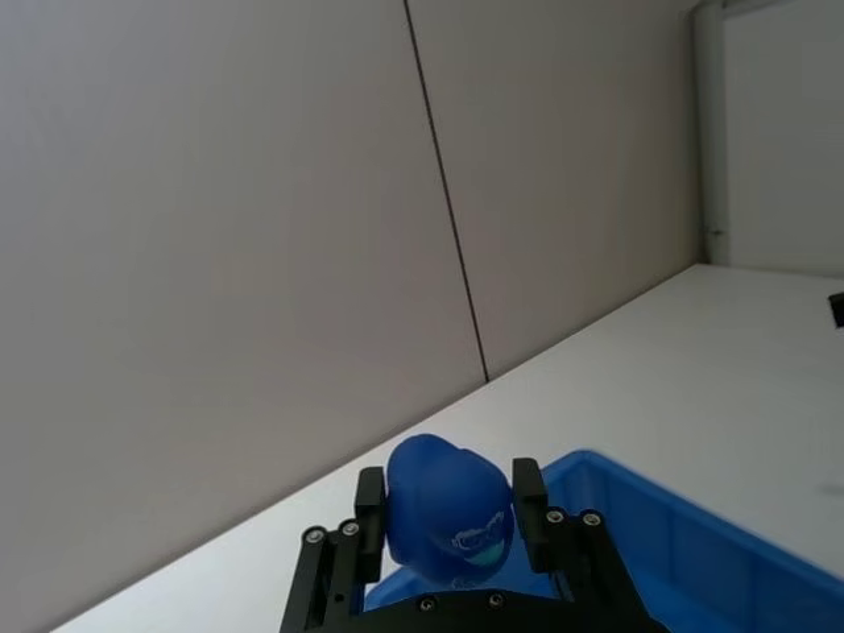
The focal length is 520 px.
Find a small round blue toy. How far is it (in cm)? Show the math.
Location: (450, 514)
Edge pixels: (388, 511), (511, 511)
Apparent size = 511 - 388 = 123 px
Actual size ~ 3.9 cm
Distance from the camera = focal length * actual size / apparent size = 520 * 3.9 / 123 = 16.5 cm
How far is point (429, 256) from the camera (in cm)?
53.4
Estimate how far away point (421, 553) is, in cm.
15.7
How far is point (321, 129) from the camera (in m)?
0.452
